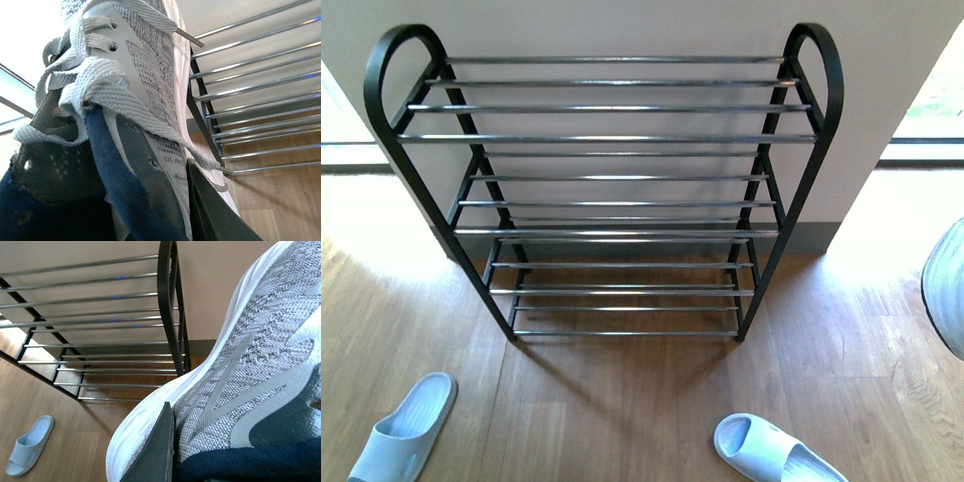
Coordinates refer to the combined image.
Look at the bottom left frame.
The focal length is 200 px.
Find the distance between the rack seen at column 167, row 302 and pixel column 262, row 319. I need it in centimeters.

Estimated: 22.9 cm.

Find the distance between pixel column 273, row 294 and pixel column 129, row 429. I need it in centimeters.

Estimated: 10.3 cm.

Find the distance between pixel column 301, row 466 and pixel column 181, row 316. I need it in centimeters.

Estimated: 41.4 cm.

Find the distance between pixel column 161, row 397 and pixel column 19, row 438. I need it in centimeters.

Estimated: 95.6 cm.

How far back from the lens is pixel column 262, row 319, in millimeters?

I'd say 87 mm.

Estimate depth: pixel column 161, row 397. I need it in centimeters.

12.6 cm.

